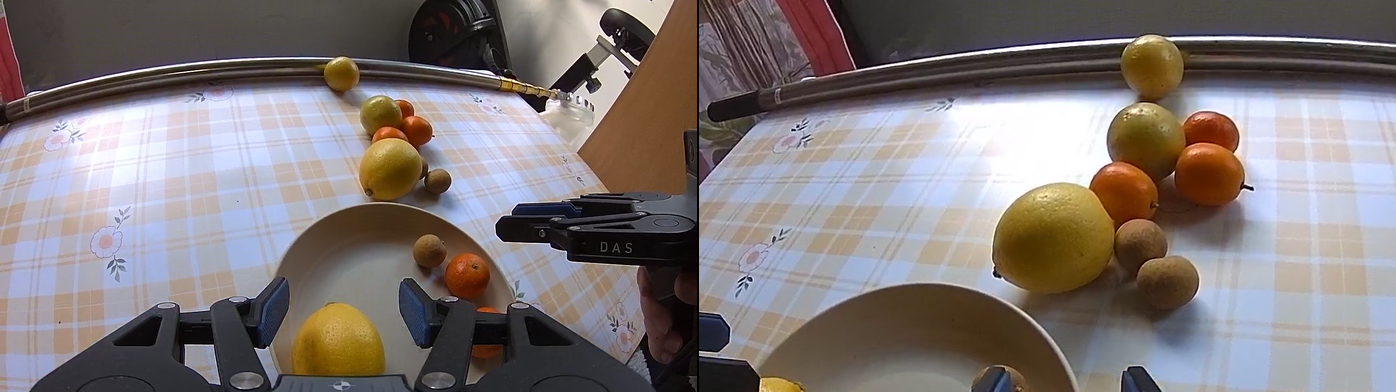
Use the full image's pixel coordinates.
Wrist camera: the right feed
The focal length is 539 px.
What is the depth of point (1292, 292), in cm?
24.9
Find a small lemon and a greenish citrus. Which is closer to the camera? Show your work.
Small lemon: at (1150, 65), depth ≈ 36.9 cm
Greenish citrus: at (1145, 140), depth ≈ 29.9 cm
Depths: 29.9 < 36.9
Closer: greenish citrus
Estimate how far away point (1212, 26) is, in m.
1.339
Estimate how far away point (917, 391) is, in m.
0.257
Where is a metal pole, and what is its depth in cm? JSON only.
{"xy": [1351, 57], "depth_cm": 35.0}
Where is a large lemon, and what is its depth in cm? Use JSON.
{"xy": [1054, 236], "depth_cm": 25.1}
